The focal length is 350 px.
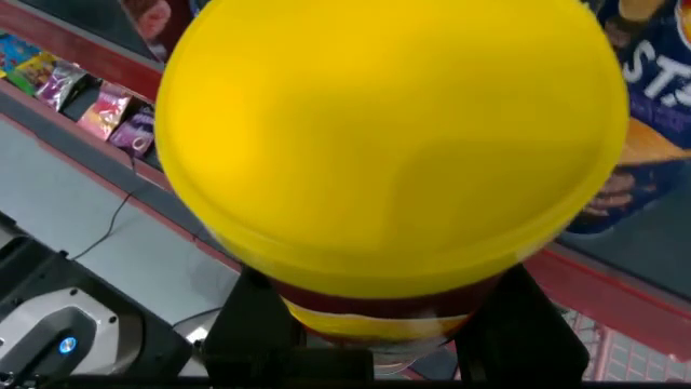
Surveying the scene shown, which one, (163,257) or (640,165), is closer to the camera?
(640,165)

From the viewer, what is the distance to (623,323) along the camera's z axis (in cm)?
23.5

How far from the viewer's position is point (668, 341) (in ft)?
0.742

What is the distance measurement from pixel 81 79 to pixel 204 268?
642mm

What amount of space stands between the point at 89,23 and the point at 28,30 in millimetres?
96

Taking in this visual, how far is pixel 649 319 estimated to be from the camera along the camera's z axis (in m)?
0.224

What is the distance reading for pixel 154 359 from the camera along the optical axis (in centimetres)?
35.6

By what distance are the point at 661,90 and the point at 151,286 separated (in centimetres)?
130.2

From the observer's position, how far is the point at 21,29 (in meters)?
0.419

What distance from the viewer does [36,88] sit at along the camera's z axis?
0.982 m

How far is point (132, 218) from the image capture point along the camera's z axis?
1.258 meters

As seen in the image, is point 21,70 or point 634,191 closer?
point 634,191

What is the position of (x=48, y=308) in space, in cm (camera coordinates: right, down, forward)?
(-30.0, 11.7, 36.3)

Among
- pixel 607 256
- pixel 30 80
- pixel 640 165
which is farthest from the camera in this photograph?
pixel 30 80

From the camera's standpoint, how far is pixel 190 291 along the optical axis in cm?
114.1

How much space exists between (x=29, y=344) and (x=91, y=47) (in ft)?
0.990

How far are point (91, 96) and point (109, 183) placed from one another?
0.427 metres

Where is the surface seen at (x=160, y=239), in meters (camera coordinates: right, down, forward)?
(-0.623, 0.156, 1.214)

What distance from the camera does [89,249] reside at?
1.209 metres

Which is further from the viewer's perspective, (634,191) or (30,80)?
(30,80)

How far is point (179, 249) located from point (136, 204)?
0.241 meters

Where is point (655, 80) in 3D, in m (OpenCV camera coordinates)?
(0.126, -0.045, 0.142)

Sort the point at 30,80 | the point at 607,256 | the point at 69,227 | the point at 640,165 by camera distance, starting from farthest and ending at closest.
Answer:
the point at 69,227 → the point at 30,80 → the point at 607,256 → the point at 640,165
